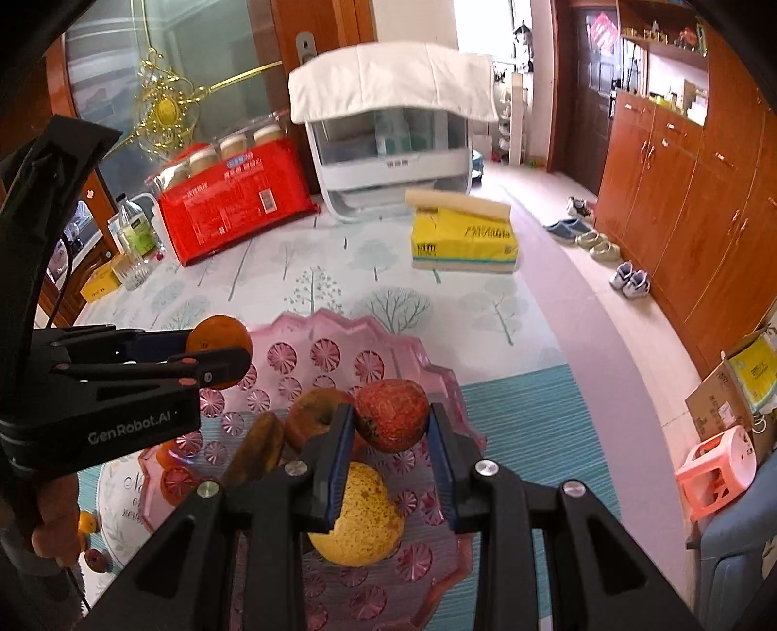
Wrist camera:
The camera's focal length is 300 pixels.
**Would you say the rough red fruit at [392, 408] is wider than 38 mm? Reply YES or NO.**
NO

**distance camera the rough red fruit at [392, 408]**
107 mm

